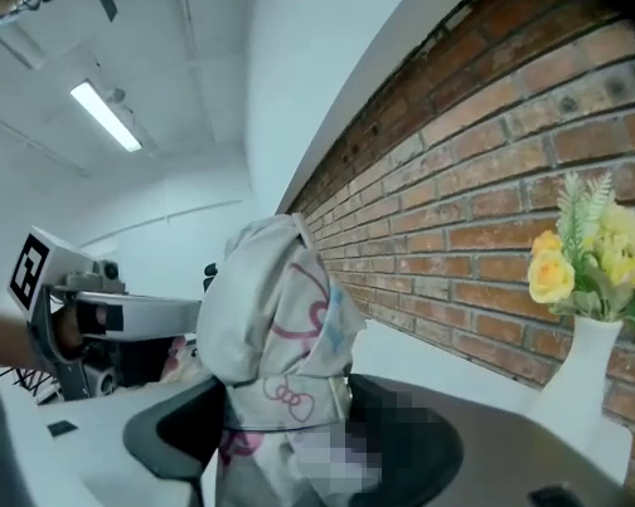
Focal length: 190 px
Judging from the image, how far is the umbrella near (272,393) from pixel (381,218)?
Answer: They're about 23.7 in apart.
Judging from the image, how far is pixel (163,200) from pixel (165,315)?
Answer: They're about 128.0 in apart.
Judging from the image, how far is pixel (313,145) from pixel (349,154)?
Answer: They're about 5.3 in apart.
Judging from the image, how far is pixel (182,225) from pixel (180,170)?
Answer: They're about 35.7 in apart.
Say the depth of pixel (163,200).
Answer: Its depth is about 91.6 in.
Depth check: which is nearer the camera, the umbrella near (272,393) or pixel (381,218)?
Answer: The closer one is the umbrella near (272,393).
Need the closer of pixel (349,154) and pixel (165,315) to the camera.
Answer: Pixel (165,315) sits closer.
